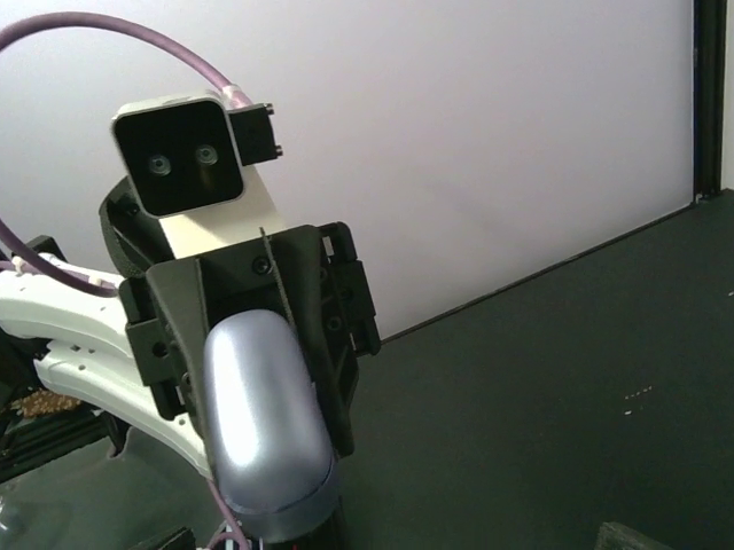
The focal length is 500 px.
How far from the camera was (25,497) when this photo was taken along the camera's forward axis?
69.8 centimetres

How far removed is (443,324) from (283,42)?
425 millimetres

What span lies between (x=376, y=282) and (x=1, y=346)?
465 mm

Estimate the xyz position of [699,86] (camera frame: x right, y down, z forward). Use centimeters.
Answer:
(51.2, -29.1, 74.2)

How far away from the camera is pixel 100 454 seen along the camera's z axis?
72.4 cm

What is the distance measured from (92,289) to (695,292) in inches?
25.80

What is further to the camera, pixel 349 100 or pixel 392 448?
pixel 349 100

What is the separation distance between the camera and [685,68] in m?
0.732

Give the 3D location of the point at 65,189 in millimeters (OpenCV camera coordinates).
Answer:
(-367, -104, 615)

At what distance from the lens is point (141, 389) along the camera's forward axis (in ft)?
1.390

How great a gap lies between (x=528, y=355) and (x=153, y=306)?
49.9 cm

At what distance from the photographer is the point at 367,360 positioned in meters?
0.705

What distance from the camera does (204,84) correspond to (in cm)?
60.1

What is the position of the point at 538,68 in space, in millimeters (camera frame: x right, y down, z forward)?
(238, -286, 677)

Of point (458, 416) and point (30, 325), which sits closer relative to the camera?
point (30, 325)

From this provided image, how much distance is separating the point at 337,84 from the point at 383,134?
88 mm

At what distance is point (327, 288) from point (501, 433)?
0.387 meters

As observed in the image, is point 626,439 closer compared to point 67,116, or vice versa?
point 626,439

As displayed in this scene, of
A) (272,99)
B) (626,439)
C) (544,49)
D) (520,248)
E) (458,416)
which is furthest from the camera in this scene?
(520,248)

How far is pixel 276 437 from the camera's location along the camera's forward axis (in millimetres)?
121

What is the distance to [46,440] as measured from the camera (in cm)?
80.0

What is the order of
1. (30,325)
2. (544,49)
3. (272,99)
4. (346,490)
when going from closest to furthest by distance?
(30,325)
(346,490)
(272,99)
(544,49)

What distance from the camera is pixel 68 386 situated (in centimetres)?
43.8
